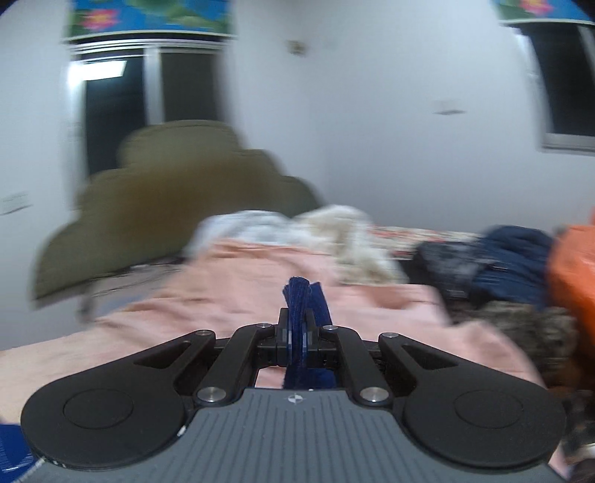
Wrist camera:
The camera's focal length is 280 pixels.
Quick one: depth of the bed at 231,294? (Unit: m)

Roughly 0.62 metres.

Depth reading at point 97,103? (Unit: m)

Roughly 1.18 metres.

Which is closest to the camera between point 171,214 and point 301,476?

Point 301,476.

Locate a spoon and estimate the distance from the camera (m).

Not visible.

